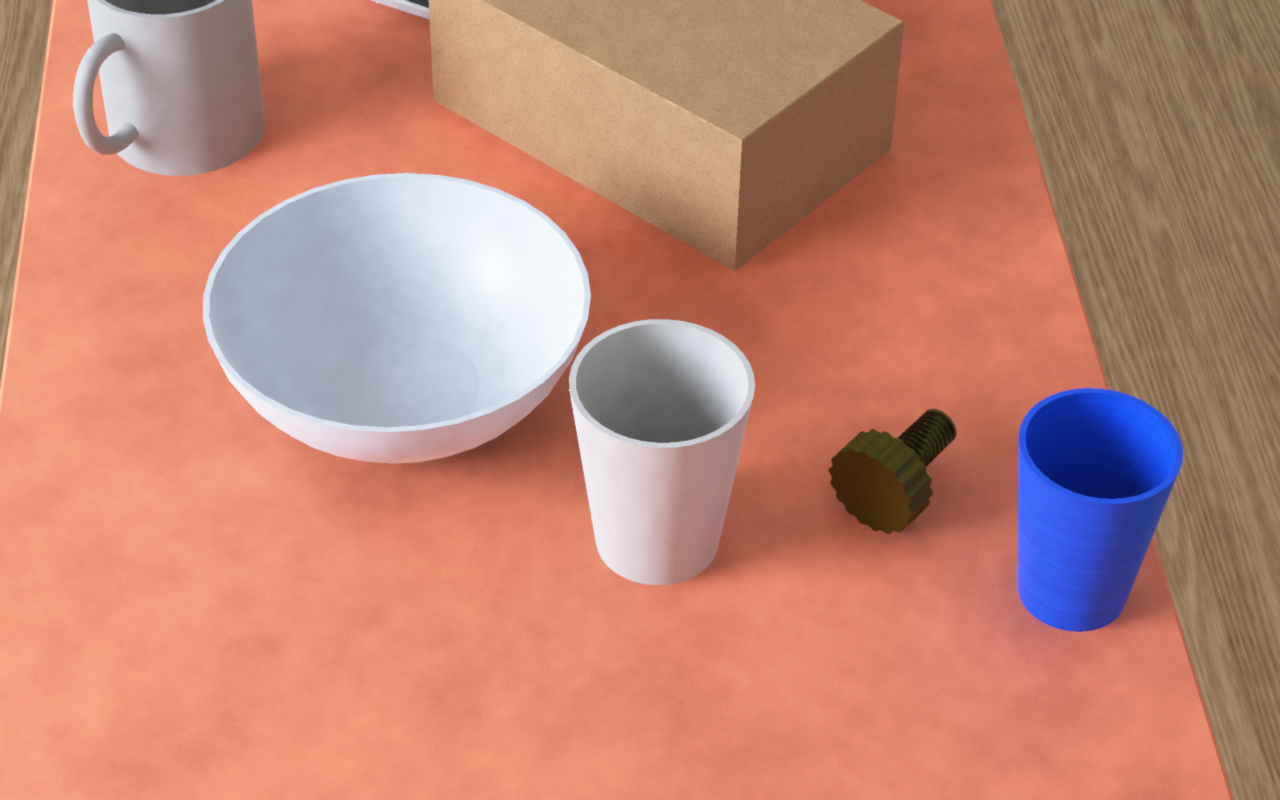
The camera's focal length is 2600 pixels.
- What is the maximum extent of the cup at [1082, 533], in m?
- 0.11m
- Give your best guess for how wide the cup at [1082, 533] is. Measure in m.
- 0.06m
- Of the mug at [172, 83] and the cup at [1082, 533], which has the smaller depth?
- The cup
- Can you tell how far the bolt at [890, 472] is from the camera, in m?
- 1.21m
- Estimate, in the real 3D scene, the distance from the bolt at [890, 472] to the cup at [1082, 533]. Measure in m.
- 0.11m
